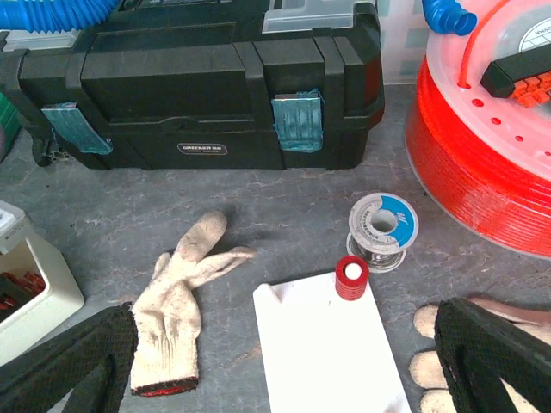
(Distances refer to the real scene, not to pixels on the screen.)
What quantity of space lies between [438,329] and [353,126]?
262 mm

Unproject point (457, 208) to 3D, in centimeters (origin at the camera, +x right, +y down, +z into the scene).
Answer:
(19.6, 0.4, 35.4)

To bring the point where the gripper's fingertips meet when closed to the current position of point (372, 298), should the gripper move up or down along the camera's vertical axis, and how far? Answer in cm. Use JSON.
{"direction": "down", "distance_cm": 6.0}

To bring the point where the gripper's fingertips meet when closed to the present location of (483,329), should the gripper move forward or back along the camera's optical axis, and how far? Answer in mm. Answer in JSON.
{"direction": "back", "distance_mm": 24}

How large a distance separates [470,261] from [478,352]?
319 millimetres

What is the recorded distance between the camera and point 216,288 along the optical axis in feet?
1.223

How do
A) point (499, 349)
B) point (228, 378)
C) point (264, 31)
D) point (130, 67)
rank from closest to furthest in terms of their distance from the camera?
point (499, 349), point (264, 31), point (130, 67), point (228, 378)

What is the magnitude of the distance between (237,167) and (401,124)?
226 millimetres

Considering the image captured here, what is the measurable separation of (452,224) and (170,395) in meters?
0.346

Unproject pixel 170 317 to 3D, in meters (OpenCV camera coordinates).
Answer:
(-0.105, 0.115, 0.340)

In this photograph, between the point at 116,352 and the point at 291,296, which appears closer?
the point at 116,352

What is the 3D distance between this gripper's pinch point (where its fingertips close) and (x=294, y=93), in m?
0.248

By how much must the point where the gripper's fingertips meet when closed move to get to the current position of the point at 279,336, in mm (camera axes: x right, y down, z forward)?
(5, 96, 230)

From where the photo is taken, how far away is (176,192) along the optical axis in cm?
44.2

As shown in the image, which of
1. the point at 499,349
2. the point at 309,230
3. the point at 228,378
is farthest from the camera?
the point at 309,230

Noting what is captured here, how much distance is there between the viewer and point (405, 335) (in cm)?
32.4

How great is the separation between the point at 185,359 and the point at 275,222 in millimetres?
175

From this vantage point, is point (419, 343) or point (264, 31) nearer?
point (264, 31)

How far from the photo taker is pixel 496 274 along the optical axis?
33.9 cm

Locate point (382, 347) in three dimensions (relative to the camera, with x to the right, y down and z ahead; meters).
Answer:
(0.102, 0.132, 0.309)

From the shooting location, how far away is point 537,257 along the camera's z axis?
341 mm

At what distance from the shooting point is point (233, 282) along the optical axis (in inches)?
14.70

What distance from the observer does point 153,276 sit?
0.388 metres

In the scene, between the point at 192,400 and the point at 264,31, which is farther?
the point at 192,400

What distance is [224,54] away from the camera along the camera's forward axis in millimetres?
288

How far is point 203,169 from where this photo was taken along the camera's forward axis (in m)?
0.453

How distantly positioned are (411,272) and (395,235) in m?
0.068
